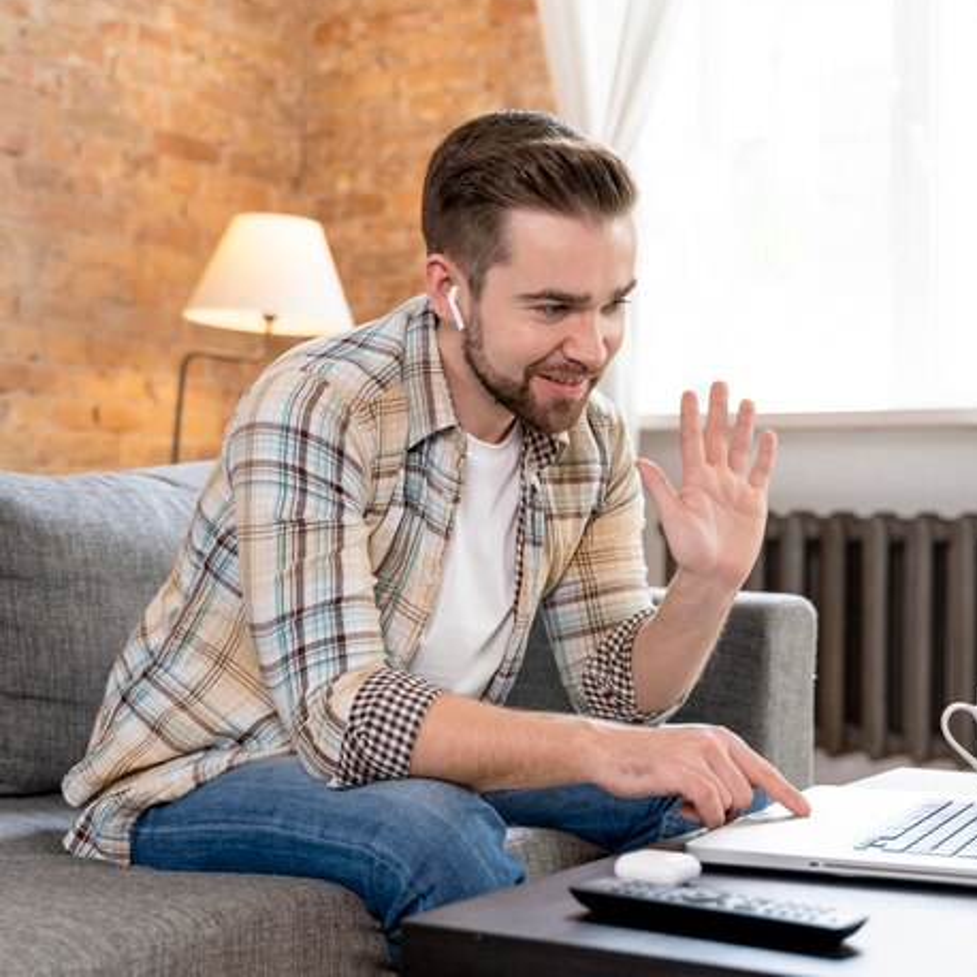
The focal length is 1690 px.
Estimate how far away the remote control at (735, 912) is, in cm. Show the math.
Edges: (569, 890), (854, 934)
Physical size parallel to the image plane ≈ 16.8 cm
Apparent size = sqrt((854 - 569)^2 + (934 - 890)^2) = 288 px
Distance = focal length * physical size / apparent size = 1690 * 16.8 / 288 = 98.6 cm
